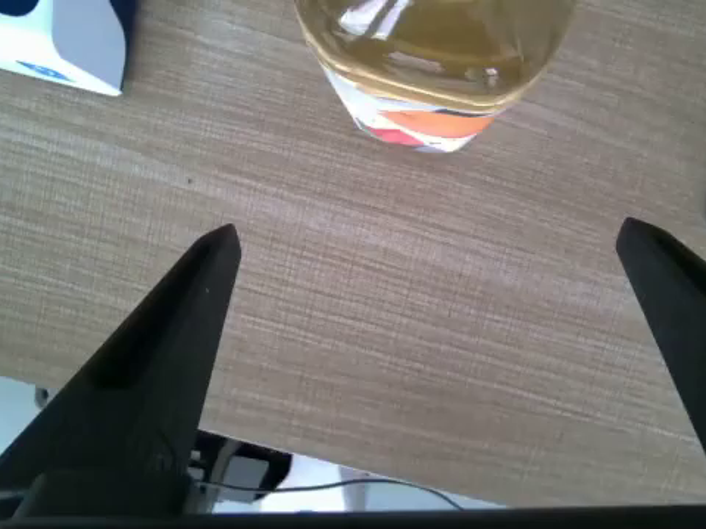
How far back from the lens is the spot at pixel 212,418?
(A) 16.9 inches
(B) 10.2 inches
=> B
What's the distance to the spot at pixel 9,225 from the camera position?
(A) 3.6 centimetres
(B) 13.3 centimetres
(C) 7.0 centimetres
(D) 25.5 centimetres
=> D
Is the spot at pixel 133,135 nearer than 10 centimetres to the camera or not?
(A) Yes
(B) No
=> B
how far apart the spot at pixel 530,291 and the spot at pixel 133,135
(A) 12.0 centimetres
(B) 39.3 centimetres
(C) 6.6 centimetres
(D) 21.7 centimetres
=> D
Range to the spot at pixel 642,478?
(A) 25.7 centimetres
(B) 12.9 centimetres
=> A
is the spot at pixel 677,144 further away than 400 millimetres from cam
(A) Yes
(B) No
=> B
